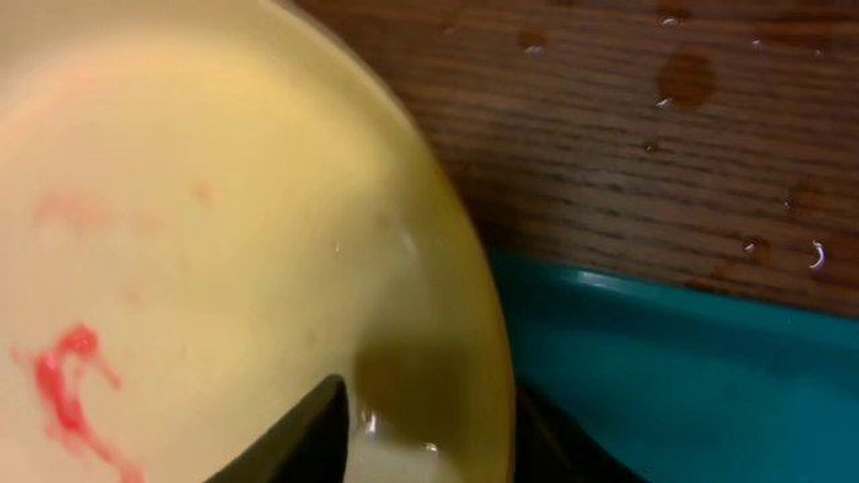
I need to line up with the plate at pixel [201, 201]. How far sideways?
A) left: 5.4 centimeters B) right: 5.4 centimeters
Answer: A
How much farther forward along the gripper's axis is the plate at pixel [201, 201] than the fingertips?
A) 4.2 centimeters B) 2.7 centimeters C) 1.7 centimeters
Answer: B
